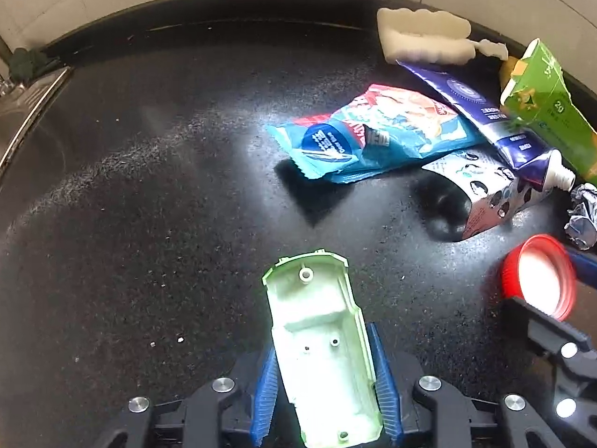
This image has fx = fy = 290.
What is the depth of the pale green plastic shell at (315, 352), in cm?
10.5
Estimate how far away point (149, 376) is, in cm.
12.0
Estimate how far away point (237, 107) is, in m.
0.172
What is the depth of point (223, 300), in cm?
13.4
